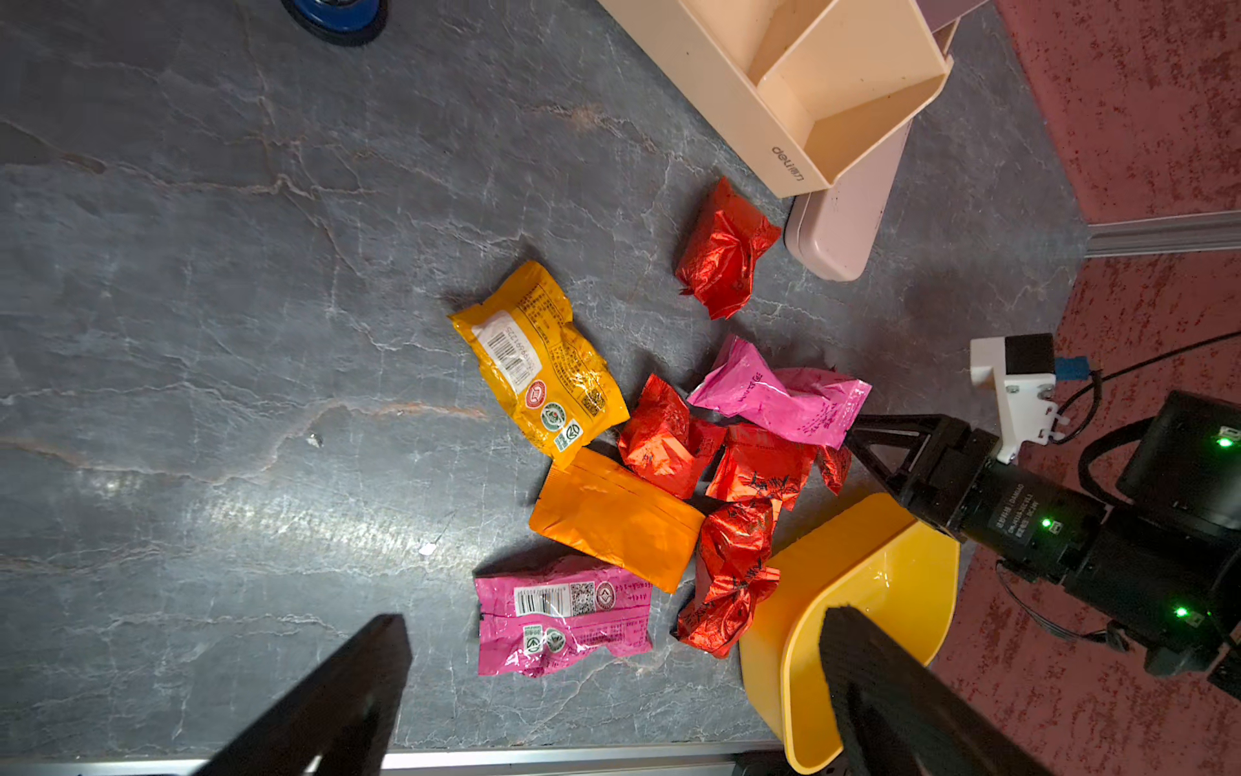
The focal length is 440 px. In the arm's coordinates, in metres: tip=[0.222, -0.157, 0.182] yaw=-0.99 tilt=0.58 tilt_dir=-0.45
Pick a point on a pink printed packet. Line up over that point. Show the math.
Pink printed packet: at (558, 612)
Where the gripper would land: (462, 429)
Offset right in the picture ≈ 0.040 m
Offset up in the picture ≈ -0.101 m
Picture right, in the arm's axes = (cos(yaw), sin(yaw)) = (cos(-0.99), sin(-0.99)) = (0.549, -0.836)
Picture up, in the arm's axes = (-sin(yaw), cos(yaw)) = (0.836, 0.549)
Move = offset right × picture right + offset up × picture up = 0.040 × (0.549, -0.836) + (-0.101) × (0.836, 0.549) = (-0.062, -0.089) m
Goal = tip + move = (0.222, -0.157) + (-0.062, -0.089) = (0.160, -0.246) m
Length of the move = √((-0.062)² + (-0.089)²) = 0.108 m
Lined up already (within 0.02 m)? 0.108 ≥ 0.02, so no
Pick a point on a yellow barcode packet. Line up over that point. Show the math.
Yellow barcode packet: at (545, 373)
Where the gripper would land: (462, 429)
Offset right in the picture ≈ 0.039 m
Offset up in the picture ≈ 0.029 m
Picture right, in the arm's axes = (cos(yaw), sin(yaw)) = (cos(-0.99), sin(-0.99)) = (0.549, -0.836)
Picture up, in the arm's axes = (-sin(yaw), cos(yaw)) = (0.836, 0.549)
Move = offset right × picture right + offset up × picture up = 0.039 × (0.549, -0.836) + 0.029 × (0.836, 0.549) = (0.046, -0.017) m
Goal = tip + move = (0.222, -0.157) + (0.046, -0.017) = (0.268, -0.174) m
Length of the move = √(0.046² + (-0.017)²) = 0.049 m
Lined up already (within 0.02 m)? 0.049 ≥ 0.02, so no
